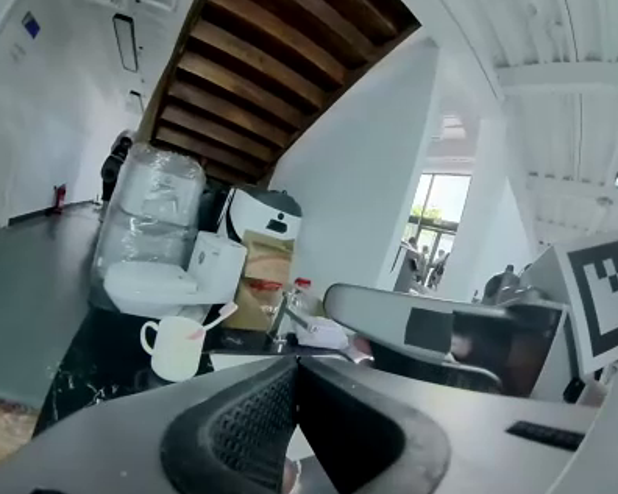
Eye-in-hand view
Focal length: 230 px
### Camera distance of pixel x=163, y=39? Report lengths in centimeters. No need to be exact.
210 cm

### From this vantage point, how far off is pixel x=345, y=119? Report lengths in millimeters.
1805 mm

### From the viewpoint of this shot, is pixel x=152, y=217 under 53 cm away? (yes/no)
No

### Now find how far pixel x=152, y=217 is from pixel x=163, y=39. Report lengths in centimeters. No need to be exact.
277 cm

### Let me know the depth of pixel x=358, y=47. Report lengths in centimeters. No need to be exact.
140 cm

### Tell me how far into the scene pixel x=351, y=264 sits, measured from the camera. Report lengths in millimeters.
1466 mm

